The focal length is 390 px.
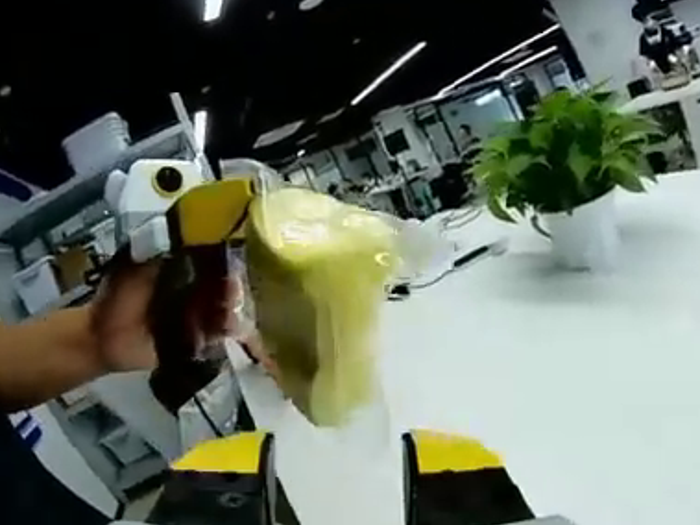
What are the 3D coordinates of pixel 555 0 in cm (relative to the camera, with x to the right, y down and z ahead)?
(284.2, -357.5, 389.5)

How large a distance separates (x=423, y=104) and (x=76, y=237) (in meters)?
4.829

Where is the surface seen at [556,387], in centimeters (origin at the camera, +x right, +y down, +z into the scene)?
(25.4, 15.2, 41.2)

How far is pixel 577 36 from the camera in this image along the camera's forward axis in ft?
12.898

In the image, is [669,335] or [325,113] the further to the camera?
[325,113]

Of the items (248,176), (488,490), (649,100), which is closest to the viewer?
(488,490)

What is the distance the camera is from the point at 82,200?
2002 mm

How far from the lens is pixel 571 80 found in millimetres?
4534

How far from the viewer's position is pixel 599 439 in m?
0.301

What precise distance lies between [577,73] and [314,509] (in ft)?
19.648

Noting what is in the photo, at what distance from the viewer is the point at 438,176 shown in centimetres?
535.3

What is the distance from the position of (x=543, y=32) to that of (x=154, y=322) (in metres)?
6.193

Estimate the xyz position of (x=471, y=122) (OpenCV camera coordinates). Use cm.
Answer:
(184.4, -209.7, 540.5)

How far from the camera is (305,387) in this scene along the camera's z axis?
0.143m

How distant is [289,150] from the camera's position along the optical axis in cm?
573.9

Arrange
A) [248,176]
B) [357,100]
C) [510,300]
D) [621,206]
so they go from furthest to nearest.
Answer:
[357,100] > [621,206] > [510,300] > [248,176]

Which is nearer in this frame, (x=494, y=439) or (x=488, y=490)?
(x=488, y=490)

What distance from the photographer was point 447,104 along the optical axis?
5335mm

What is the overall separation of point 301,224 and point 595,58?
5.662 meters

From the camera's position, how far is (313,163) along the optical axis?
5760mm

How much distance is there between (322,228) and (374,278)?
26 mm

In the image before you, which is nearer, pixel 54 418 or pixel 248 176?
pixel 248 176

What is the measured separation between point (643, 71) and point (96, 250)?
5.762 meters
